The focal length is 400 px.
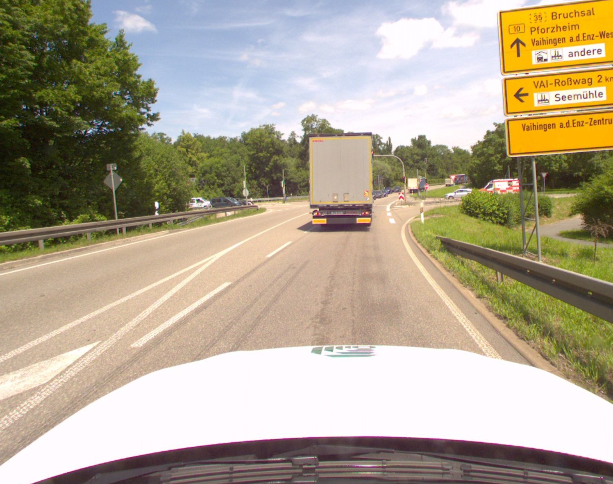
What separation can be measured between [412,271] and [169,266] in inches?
211

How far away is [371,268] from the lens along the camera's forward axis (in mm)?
8252

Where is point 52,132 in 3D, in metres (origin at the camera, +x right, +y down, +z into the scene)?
(-9.11, -3.97, 14.78)

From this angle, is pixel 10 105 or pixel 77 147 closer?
pixel 10 105

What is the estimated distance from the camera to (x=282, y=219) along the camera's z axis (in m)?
25.5

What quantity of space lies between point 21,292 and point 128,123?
11.5m

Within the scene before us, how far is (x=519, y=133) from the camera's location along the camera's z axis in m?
7.23

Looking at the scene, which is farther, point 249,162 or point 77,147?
point 249,162

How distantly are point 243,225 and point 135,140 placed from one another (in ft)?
22.2

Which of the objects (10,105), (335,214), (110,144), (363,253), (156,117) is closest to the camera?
(363,253)

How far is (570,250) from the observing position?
31.3 feet

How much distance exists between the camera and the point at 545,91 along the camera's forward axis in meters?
7.01

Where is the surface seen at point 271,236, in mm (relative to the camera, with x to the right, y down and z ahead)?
(-1265, -246, 15270)

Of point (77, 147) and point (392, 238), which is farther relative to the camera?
point (77, 147)

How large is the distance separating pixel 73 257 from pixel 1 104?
5.69 metres

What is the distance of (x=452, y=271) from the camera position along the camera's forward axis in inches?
281

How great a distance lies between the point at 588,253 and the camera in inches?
338

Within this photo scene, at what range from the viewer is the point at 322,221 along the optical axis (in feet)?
52.6

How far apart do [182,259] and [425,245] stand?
631 centimetres

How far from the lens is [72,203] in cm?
1587

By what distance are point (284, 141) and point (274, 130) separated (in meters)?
3.11

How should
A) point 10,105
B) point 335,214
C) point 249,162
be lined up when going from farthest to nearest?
point 249,162
point 335,214
point 10,105

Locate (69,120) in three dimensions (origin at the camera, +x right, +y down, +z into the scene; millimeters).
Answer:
(-8325, -4289, 14411)
